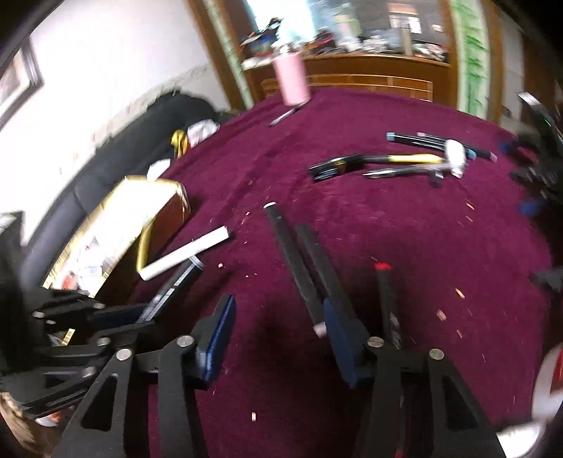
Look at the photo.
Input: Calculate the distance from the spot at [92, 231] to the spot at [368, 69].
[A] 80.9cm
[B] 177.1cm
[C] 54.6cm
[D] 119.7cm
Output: [D]
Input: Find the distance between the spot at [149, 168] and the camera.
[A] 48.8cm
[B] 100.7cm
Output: [B]
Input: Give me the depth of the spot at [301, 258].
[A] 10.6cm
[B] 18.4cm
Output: [B]
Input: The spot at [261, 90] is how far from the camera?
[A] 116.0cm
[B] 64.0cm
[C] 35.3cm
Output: [A]
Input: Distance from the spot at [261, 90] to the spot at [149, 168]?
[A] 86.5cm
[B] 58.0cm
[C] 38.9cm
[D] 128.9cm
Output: [A]
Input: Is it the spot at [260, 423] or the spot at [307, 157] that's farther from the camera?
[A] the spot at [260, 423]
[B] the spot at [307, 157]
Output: [B]
